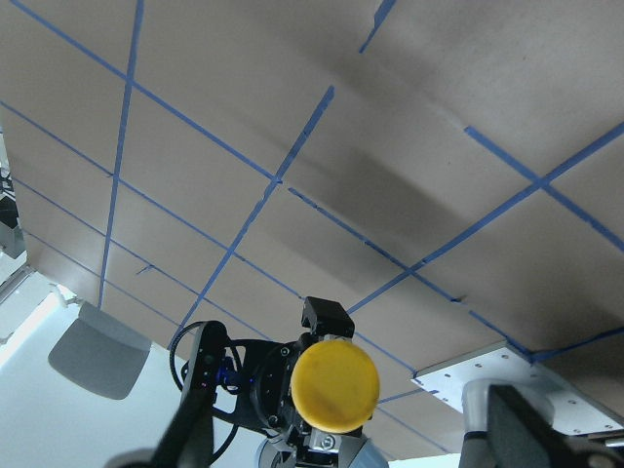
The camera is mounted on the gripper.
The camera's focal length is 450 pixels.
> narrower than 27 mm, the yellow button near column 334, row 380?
No.
